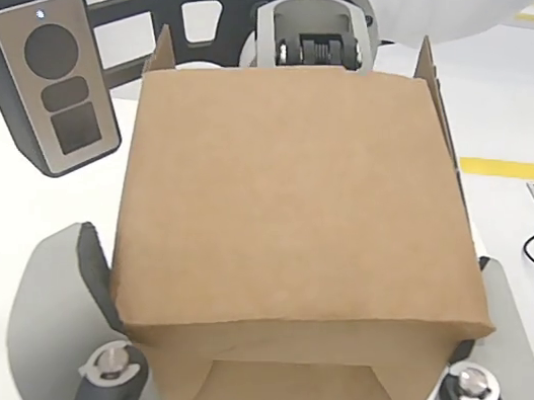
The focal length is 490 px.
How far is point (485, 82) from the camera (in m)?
2.16
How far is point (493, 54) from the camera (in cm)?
237.6
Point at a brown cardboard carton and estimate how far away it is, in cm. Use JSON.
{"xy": [297, 270], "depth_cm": 10.2}
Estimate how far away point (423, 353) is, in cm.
10.8
